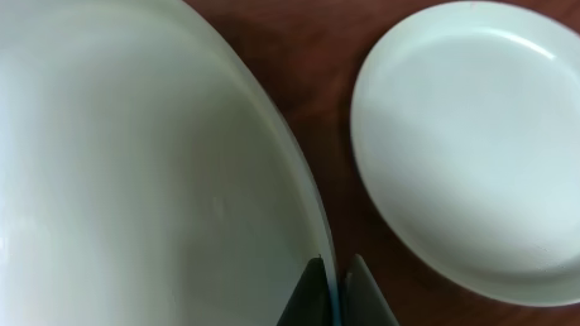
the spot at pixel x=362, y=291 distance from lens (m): 0.077
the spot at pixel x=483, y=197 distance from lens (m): 0.227
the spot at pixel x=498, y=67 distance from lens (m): 0.255
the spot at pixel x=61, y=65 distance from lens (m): 0.138
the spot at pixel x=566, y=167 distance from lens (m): 0.235
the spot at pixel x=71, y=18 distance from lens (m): 0.133
